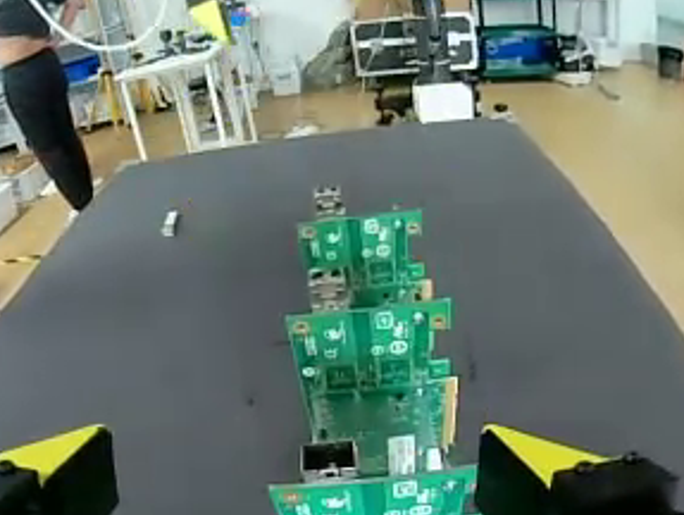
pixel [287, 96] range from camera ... 3843 mm
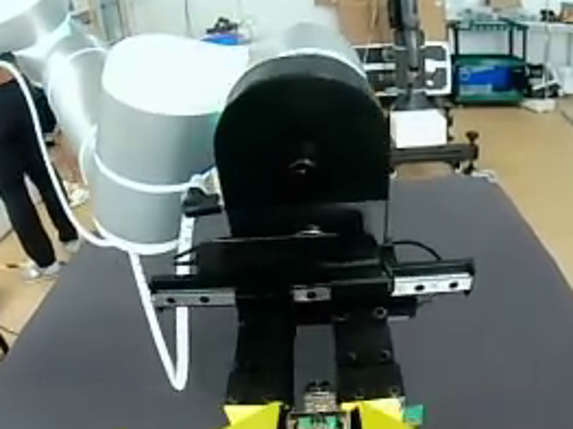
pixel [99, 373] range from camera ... 448 mm
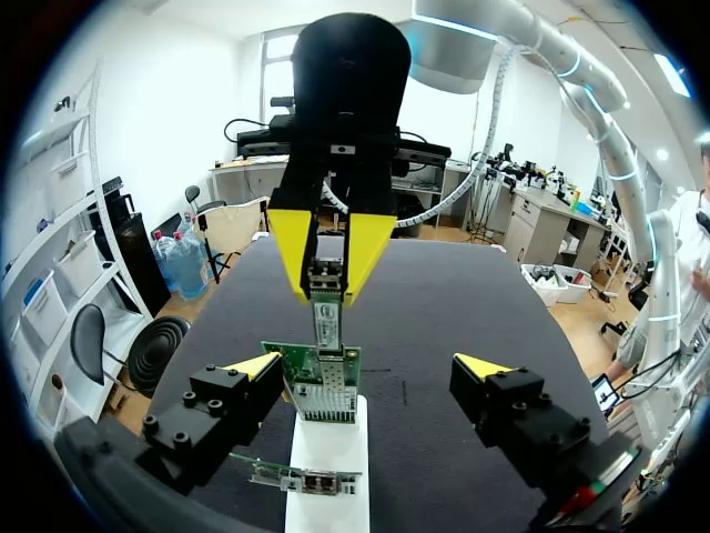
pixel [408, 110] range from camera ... 2238 mm
